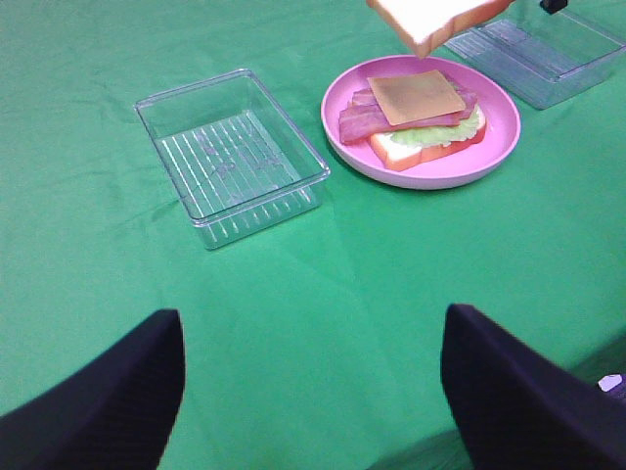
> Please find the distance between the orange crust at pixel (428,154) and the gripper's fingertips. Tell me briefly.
409 mm away.
